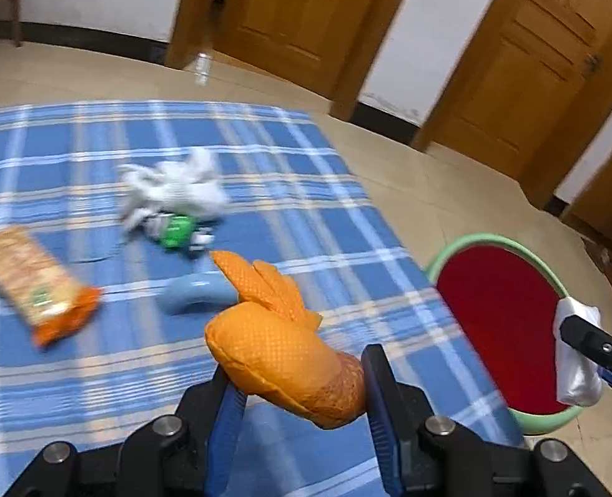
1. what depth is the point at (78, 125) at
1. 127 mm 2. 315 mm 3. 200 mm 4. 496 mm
2
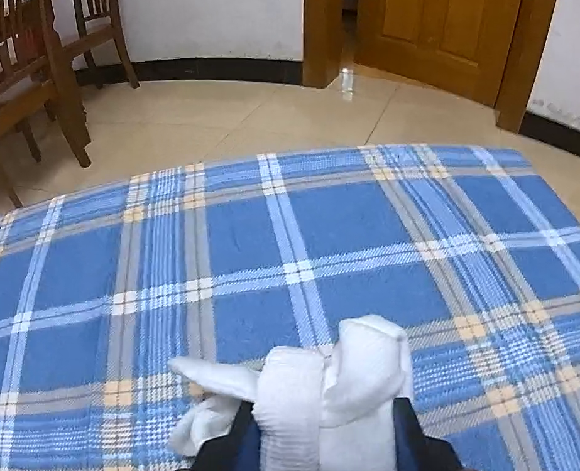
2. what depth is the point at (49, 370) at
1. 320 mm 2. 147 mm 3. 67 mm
2
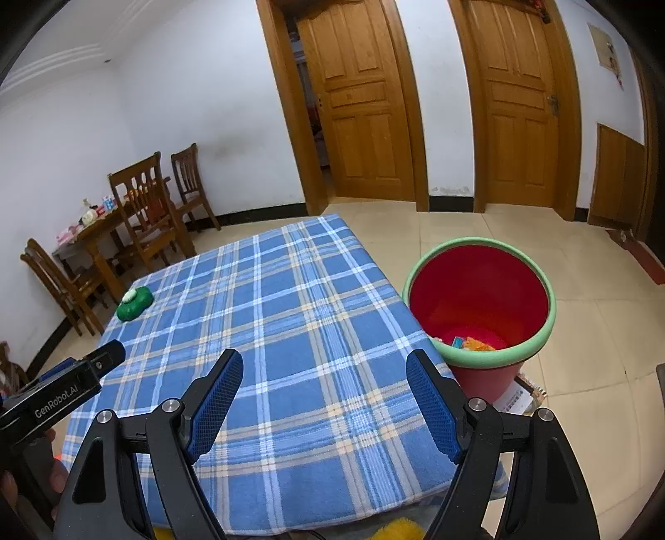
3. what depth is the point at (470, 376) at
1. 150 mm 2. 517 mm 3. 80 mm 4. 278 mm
4
